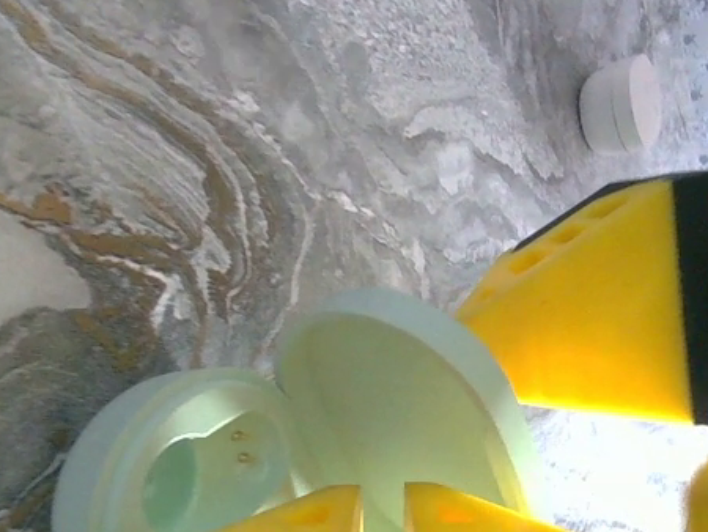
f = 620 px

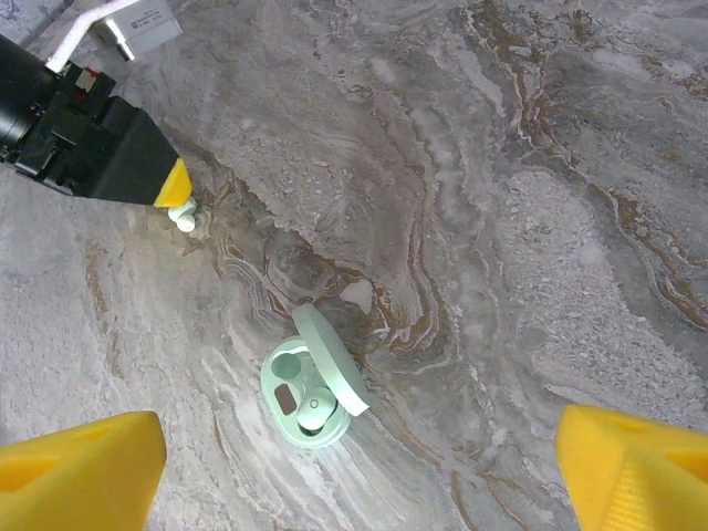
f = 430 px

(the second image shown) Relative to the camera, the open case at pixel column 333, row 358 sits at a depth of 18.8 cm.
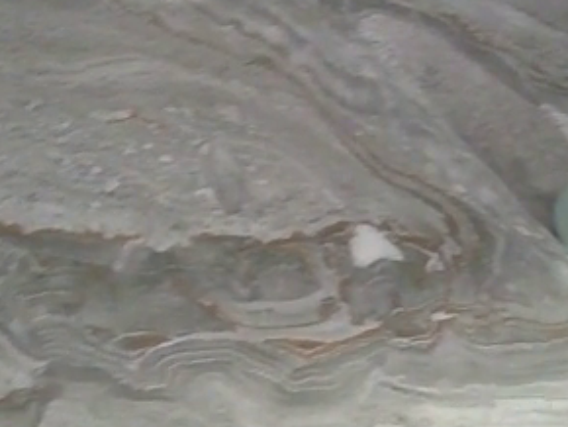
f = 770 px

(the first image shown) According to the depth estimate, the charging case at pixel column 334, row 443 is 10.3 cm from the camera.
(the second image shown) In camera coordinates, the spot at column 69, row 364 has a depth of 29.3 cm.
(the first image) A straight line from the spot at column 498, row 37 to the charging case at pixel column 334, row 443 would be 17.0 cm long.
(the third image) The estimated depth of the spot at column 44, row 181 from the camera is 26.2 cm.
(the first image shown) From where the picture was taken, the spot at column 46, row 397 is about 8.7 cm away.
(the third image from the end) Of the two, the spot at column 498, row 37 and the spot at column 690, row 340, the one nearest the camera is the spot at column 690, row 340.
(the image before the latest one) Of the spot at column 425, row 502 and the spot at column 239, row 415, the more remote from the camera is the spot at column 239, row 415.
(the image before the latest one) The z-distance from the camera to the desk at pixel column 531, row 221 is 24.4 cm.
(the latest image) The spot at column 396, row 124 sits 33.2 cm from the camera.
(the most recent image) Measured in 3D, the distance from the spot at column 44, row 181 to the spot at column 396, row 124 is 14.7 cm.
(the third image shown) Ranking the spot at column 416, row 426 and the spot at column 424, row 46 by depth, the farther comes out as the spot at column 424, row 46.
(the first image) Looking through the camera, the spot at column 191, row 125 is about 11.2 cm away.
